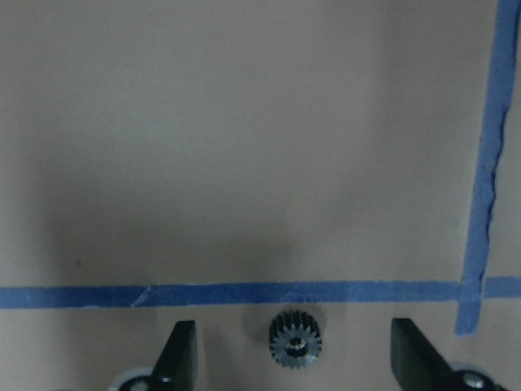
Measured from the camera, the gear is 15.7 cm away.
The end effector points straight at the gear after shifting 0.1 cm to the right and 0.2 cm down.
